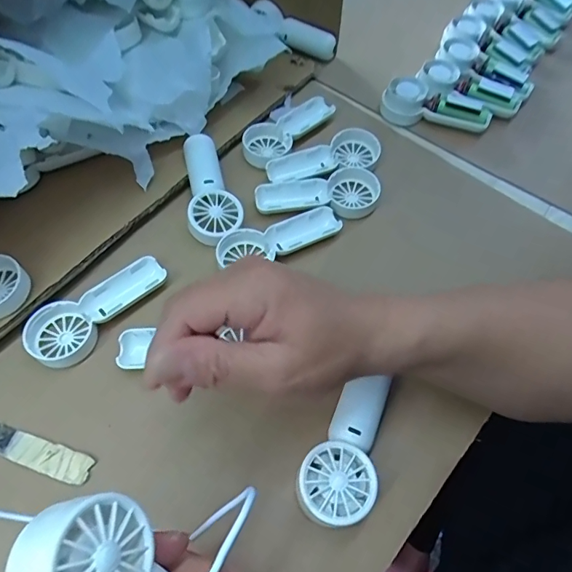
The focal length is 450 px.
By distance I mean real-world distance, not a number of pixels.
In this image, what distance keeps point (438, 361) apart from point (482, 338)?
0.100ft

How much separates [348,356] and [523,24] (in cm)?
51.1

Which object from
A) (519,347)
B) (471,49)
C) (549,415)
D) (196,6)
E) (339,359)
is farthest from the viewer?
(471,49)

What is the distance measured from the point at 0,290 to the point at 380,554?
1.069 ft

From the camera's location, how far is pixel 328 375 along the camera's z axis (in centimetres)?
23.4

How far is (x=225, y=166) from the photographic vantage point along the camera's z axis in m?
0.456

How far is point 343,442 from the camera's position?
286 mm

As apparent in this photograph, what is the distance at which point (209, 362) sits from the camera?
0.689 feet

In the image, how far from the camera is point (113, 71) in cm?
39.9

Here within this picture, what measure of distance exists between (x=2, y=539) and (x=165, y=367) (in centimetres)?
18.5

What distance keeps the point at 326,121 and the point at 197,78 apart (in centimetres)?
14.1

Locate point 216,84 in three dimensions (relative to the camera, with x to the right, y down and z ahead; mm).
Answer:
(-66, -190, 427)

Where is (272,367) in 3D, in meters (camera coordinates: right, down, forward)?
(-0.007, 0.040, 0.219)

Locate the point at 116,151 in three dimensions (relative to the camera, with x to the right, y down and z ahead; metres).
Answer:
(-0.145, -0.115, 0.388)

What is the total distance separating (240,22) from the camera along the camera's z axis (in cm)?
43.5

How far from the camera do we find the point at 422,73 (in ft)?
1.561

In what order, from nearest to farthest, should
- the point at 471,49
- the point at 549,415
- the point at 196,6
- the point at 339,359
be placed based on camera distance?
the point at 339,359 → the point at 549,415 → the point at 196,6 → the point at 471,49

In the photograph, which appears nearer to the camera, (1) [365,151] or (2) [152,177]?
(2) [152,177]

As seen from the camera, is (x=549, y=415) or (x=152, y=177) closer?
(x=549, y=415)

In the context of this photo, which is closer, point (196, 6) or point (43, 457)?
point (43, 457)

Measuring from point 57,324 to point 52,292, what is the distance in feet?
0.081

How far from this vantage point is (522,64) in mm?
518

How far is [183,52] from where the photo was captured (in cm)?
39.7
